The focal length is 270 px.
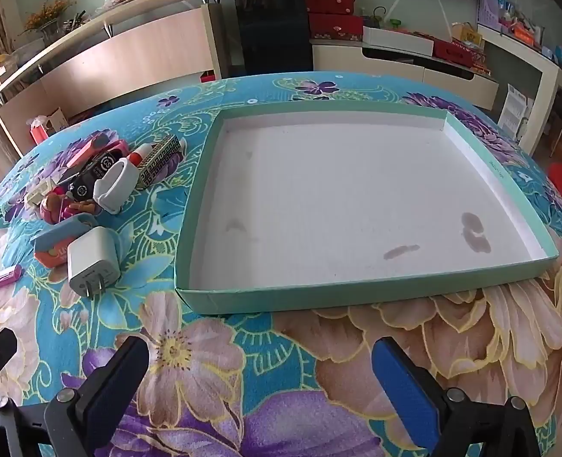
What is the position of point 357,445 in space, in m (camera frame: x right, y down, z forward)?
(0.042, 0.106, 0.095)

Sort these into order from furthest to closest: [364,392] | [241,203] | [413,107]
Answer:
[413,107]
[241,203]
[364,392]

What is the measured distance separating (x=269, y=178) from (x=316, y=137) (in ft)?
0.283

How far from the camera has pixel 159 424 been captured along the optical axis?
10.3 cm

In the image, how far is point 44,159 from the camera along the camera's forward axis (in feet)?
1.150

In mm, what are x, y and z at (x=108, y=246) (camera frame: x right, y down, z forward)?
(-131, 10, 170)

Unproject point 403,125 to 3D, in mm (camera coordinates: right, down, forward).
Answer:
(155, -133, 291)

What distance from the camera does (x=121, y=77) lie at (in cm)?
116.0

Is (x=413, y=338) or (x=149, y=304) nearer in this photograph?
(x=413, y=338)

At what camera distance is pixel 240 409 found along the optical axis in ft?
0.365

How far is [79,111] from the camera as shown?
1.232 metres

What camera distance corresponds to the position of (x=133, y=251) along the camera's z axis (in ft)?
0.610

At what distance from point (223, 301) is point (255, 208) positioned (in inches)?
3.56

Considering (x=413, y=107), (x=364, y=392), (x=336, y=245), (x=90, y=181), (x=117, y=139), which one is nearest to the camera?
(x=364, y=392)

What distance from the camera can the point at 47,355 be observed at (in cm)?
12.3

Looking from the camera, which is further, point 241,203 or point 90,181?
point 90,181

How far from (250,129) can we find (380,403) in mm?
289

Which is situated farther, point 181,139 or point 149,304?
point 181,139

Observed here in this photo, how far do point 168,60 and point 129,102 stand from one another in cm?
49.3

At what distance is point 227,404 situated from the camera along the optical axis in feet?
0.371

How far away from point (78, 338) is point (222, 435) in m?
0.125

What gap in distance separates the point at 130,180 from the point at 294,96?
0.853 feet

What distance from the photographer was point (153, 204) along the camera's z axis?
0.223 metres
